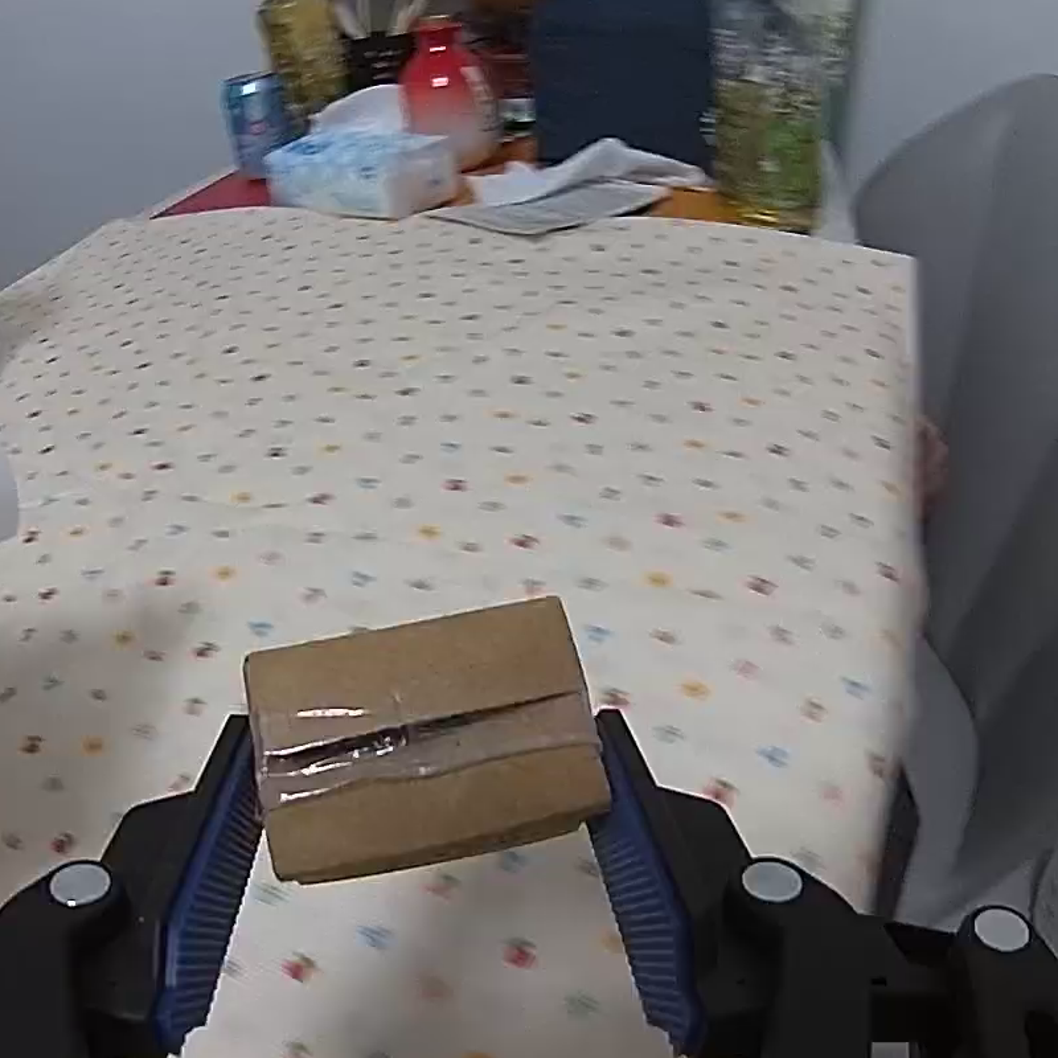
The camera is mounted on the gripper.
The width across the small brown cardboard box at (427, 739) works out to 45 millimeters.
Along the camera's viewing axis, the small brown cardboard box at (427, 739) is 103 millimeters out.
